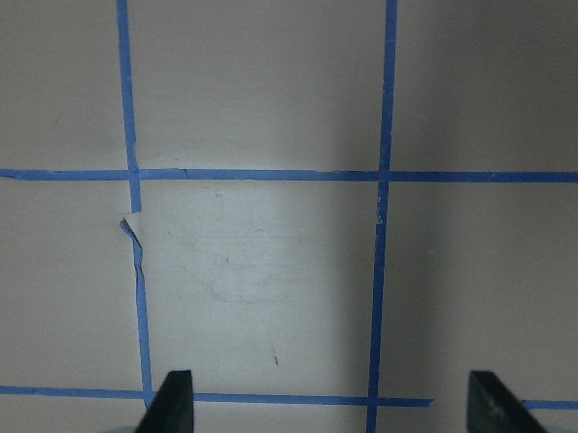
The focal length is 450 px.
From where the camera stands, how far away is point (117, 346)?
0.48 m

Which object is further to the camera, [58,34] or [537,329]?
[537,329]

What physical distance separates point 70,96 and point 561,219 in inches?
19.00

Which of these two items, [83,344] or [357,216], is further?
[83,344]

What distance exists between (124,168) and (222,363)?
0.735 feet

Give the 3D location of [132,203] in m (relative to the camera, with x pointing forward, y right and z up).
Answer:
(0.444, -0.154, 0.013)

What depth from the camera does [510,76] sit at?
0.41m

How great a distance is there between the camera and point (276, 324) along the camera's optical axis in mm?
463

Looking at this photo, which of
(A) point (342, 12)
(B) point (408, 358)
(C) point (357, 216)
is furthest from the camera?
(B) point (408, 358)

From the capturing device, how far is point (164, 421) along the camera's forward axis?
0.380 ft

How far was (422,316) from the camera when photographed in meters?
0.46

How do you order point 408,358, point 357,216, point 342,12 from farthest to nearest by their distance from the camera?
point 408,358, point 357,216, point 342,12

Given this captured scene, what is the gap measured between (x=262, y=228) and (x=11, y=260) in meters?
0.26

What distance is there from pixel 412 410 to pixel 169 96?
40.5 centimetres

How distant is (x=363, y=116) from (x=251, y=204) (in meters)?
0.14

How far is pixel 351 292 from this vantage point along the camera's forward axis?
45.3 centimetres

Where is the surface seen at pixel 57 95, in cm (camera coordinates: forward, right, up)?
(42.6, -21.8, 11.4)

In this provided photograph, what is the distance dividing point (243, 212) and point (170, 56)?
0.521 ft

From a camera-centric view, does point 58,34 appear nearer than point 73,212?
Yes

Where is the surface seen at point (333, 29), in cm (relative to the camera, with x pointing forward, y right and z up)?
(40.3, 4.0, 16.8)

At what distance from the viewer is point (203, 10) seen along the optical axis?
1.329ft

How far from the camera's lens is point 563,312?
0.45 meters

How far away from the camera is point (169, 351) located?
0.47m
